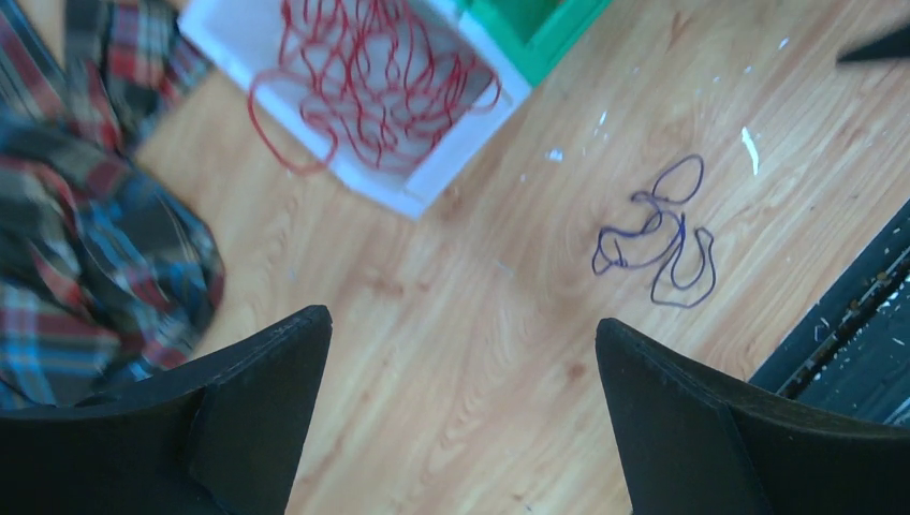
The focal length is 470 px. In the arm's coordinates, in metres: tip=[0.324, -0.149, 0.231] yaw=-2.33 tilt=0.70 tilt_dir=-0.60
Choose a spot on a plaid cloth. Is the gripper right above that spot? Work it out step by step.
Plaid cloth: pixel (112, 270)
Spot straight below the gripper: (502, 236)
Gap right in the image ≈ -0.304 m
Gap up in the image ≈ -0.032 m
Image right, in the arm's axes = (cos(yaw), sin(yaw)) = (cos(-2.33), sin(-2.33)) = (-0.688, -0.725)
Image up, in the arm's axes = (-sin(yaw), cos(yaw)) = (0.725, -0.688)
Move = gap right × image right + gap up × image up = -0.304 × (-0.688, -0.725) + (-0.032) × (0.725, -0.688) = (0.186, 0.242) m
New position = tip + move = (0.324, -0.149) + (0.186, 0.242) = (0.510, 0.093) m
Length of the move = √(0.186² + 0.242²) = 0.305 m
Lined up (within 0.02 m)? 0.305 ≥ 0.02, so no
